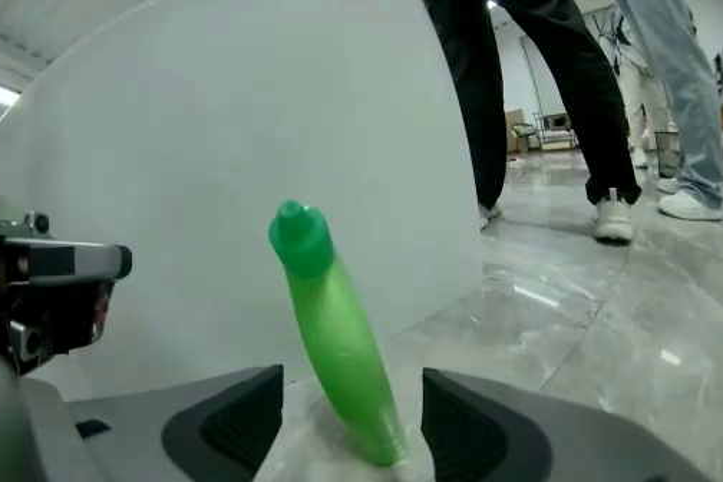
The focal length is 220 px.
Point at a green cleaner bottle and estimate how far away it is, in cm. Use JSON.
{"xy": [336, 326], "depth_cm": 11.4}
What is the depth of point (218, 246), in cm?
21.3
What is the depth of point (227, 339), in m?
0.243
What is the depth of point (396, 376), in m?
0.259
